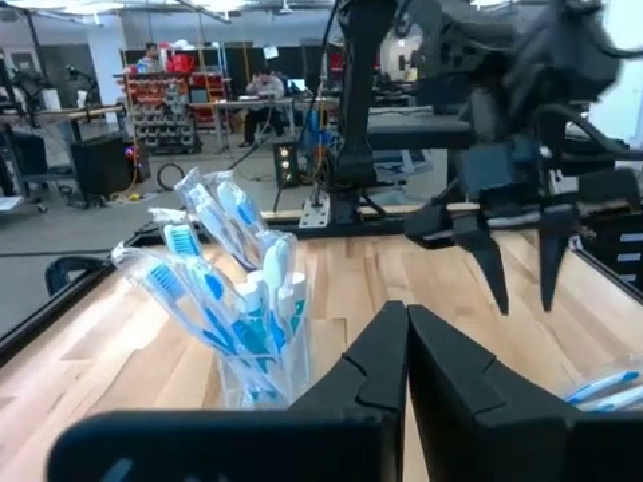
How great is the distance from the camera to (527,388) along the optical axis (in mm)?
61

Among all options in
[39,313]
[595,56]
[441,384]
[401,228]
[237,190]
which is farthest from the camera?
[401,228]

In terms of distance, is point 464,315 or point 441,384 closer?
point 441,384

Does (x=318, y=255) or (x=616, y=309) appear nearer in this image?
(x=616, y=309)

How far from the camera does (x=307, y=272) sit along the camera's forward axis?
2.238ft

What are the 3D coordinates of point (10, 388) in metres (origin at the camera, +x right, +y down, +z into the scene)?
(-0.323, 0.155, 0.482)

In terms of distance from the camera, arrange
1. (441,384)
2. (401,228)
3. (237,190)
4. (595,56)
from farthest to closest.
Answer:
1. (401,228)
2. (237,190)
3. (595,56)
4. (441,384)

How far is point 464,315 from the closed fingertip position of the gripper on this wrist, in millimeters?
458

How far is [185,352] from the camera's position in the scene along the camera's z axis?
0.512 metres

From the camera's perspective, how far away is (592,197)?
318 mm

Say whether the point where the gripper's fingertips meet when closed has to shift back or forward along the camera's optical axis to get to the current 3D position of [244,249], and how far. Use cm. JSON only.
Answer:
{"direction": "forward", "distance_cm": 31.8}

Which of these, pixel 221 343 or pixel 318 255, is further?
pixel 318 255

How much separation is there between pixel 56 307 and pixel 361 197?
19.62 inches

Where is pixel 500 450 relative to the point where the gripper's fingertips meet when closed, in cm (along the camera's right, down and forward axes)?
(-0.1, 0.4, -6.0)

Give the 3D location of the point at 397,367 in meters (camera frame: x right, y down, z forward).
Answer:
(0.012, 0.021, 0.070)

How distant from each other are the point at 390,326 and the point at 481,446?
0.037m

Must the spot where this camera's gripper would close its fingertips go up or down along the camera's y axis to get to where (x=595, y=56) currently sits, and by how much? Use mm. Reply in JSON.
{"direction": "up", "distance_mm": 155}

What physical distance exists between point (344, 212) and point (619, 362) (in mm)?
499

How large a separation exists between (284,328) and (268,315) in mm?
25

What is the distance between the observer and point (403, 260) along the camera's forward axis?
69.8cm

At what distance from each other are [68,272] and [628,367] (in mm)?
770

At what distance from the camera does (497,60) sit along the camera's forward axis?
1.191 ft

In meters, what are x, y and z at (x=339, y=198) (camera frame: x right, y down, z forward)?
(0.035, -0.077, 0.798)

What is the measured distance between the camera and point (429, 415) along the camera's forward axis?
78 mm

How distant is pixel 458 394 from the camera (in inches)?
2.42

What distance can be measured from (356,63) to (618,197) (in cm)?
42.5

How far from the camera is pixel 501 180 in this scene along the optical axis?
1.048 feet
